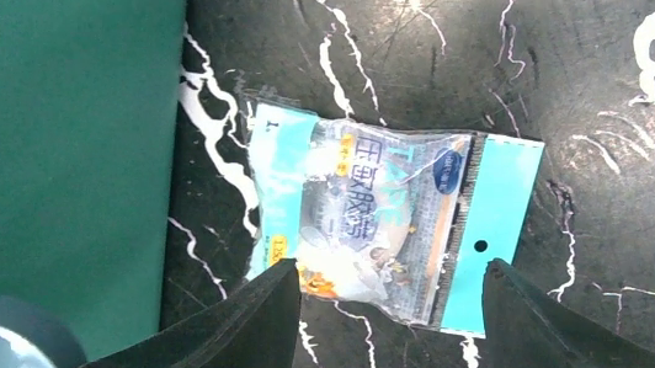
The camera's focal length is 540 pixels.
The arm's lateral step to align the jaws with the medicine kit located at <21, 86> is 0.083 metres to the left.
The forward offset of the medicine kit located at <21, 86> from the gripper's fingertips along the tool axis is 0.017 metres.
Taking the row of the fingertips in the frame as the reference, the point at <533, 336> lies below it.
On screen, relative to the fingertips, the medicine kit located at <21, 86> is higher.
